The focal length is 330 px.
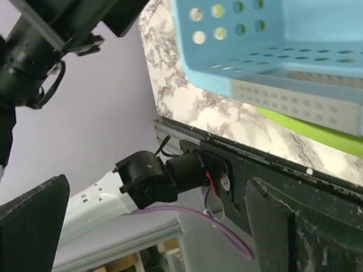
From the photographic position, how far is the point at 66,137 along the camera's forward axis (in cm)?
76.6

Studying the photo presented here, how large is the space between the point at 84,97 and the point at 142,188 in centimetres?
35.2

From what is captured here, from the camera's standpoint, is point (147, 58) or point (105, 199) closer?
point (105, 199)

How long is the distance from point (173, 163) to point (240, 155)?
13.9cm

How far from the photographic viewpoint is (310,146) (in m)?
0.315

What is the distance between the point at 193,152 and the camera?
584 mm

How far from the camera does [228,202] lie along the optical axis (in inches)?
20.62

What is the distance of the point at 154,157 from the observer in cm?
55.0

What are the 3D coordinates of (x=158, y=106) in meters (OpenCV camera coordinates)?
(-0.055, -0.068, 0.766)

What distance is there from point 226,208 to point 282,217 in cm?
45.4

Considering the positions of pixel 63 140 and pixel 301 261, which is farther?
pixel 63 140

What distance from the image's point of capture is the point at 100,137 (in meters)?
0.795

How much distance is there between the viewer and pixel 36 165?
753 mm

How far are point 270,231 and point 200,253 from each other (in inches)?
28.74

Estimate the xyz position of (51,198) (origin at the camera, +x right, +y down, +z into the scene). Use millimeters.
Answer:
(-52, 25, 127)

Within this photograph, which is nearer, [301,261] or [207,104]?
[301,261]

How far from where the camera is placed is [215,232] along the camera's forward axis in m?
0.642
